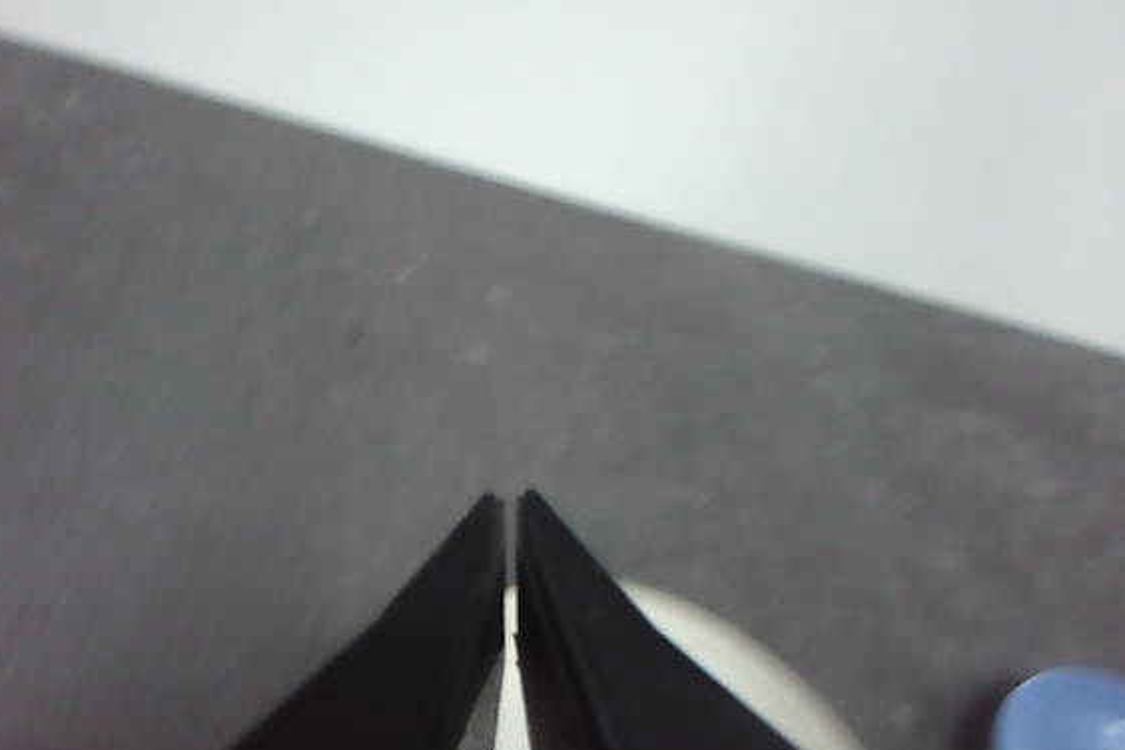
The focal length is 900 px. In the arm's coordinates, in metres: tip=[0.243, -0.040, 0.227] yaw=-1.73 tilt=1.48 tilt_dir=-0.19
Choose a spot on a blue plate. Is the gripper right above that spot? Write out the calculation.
Blue plate: at (1066, 725)
Spot straight below the gripper: below the image
Error right in the image ~ 0.339 m
Error up in the image ~ 0.201 m
Image right, in the arm's axes = (cos(yaw), sin(yaw)) = (cos(-1.73), sin(-1.73)) = (-0.159, -0.987)
Image up, in the arm's axes = (-sin(yaw), cos(yaw)) = (0.987, -0.159)
Move = error right * image right + error up * image up = 0.339 * (-0.159, -0.987) + 0.201 * (0.987, -0.159) = (0.144, -0.367) m
Target = tip + move = (0.243, -0.040) + (0.144, -0.367) = (0.387, -0.407) m
Distance to move = sqrt(0.144**2 + (-0.367)**2) = 0.394 m
Lined up (within 0.02 m)? 0.394 >= 0.02, so no
